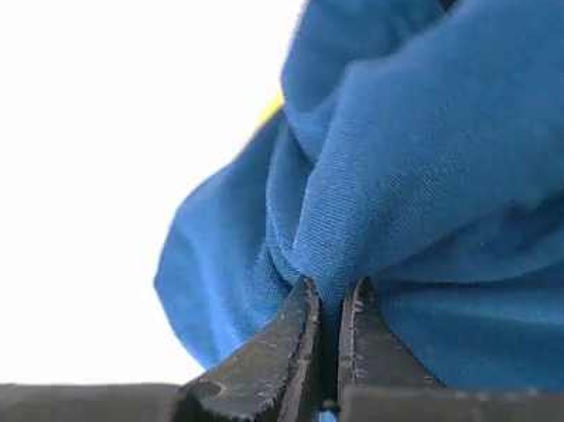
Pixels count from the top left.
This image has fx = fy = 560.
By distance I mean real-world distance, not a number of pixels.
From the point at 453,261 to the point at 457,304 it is 12 mm.
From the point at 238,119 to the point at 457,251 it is 303 mm.
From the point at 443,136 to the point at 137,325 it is 432 mm.
